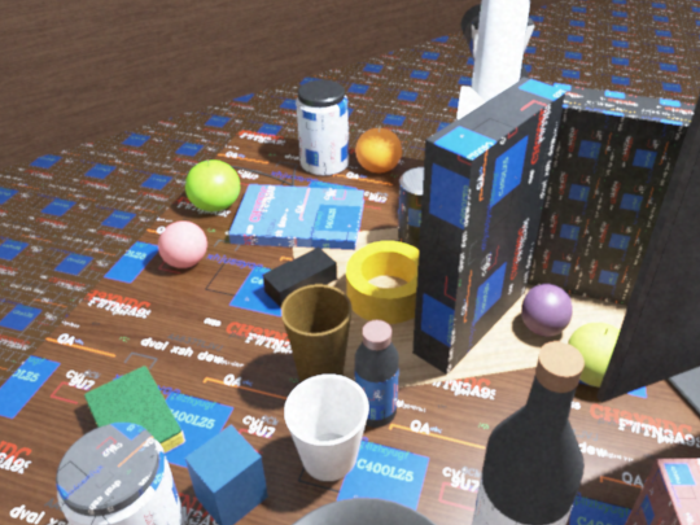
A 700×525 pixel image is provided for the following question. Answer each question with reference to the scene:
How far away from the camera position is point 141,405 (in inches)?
29.84

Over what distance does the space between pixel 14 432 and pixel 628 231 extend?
76.6 cm

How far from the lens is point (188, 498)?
0.699m

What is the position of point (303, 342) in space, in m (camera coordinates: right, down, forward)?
(-0.050, 0.088, 0.728)

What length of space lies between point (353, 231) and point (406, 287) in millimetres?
172

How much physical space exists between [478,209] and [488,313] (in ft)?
0.675

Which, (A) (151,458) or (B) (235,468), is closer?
(A) (151,458)

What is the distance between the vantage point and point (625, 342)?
0.564 metres

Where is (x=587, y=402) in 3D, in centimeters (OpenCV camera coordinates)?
(28.5, 16.7, 77.0)

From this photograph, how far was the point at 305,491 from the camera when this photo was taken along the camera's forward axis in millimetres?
699

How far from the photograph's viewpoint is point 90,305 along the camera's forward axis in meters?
0.914

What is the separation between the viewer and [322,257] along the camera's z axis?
36.51 inches

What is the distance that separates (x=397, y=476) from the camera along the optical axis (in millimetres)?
708

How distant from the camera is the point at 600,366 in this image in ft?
2.434

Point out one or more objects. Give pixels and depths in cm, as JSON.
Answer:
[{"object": "book", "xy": [298, 218], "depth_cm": 101.8}, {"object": "bottle", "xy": [528, 485], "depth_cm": 48.2}, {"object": "cup", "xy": [318, 318], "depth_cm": 79.9}]

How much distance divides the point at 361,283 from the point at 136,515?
39.1 cm

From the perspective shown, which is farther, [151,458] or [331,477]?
[331,477]
